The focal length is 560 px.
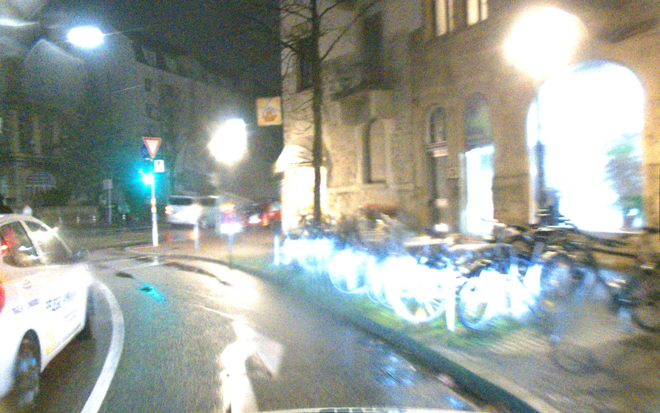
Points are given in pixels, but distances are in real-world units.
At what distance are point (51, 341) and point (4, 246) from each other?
1.11 m

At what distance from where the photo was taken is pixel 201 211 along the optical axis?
1341 inches

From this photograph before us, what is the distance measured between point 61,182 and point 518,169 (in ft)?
149

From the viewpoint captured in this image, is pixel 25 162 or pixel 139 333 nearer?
pixel 139 333

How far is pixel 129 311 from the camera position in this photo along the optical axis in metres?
8.01

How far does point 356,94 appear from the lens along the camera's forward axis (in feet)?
55.1

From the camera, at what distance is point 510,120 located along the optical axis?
499 inches

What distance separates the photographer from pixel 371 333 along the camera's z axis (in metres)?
6.86

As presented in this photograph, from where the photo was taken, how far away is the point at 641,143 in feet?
31.6

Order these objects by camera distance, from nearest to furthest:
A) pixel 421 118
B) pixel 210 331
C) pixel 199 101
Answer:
pixel 210 331
pixel 421 118
pixel 199 101

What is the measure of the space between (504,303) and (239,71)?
32.2 ft

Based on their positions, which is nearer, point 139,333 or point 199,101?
point 139,333

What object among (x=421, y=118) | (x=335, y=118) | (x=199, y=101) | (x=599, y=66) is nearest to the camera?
(x=599, y=66)

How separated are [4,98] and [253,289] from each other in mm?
44571

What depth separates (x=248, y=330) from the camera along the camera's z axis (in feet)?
23.1

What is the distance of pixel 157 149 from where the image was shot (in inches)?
816

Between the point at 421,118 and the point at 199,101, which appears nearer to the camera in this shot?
the point at 421,118

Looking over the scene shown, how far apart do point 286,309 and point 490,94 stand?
7.78 metres

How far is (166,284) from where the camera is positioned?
10806 mm

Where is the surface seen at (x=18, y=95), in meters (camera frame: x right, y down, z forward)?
(-27.16, -8.79, 47.50)

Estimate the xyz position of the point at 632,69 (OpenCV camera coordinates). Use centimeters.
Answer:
(521, -223, 972)

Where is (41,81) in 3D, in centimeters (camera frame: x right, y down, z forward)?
(-2610, -1026, 4922)

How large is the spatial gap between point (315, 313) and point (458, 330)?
2392 mm
